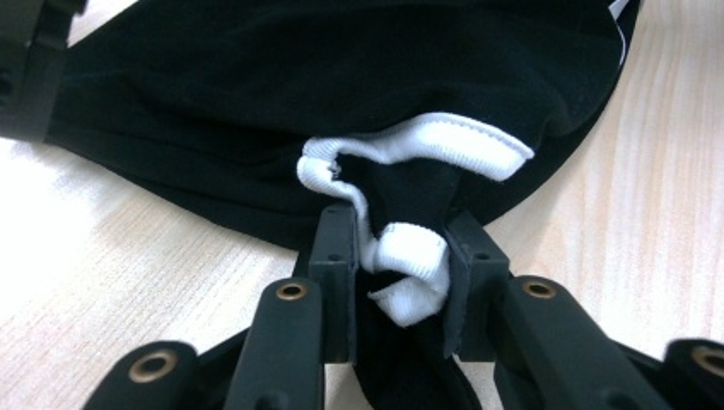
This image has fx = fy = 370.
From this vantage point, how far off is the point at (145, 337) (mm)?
109 mm
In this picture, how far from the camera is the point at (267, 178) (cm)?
12.0 cm
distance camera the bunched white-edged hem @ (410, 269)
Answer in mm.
83 mm
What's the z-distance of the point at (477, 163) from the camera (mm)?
85 mm
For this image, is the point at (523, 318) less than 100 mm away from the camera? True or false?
true
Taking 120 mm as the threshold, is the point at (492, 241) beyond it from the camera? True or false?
false
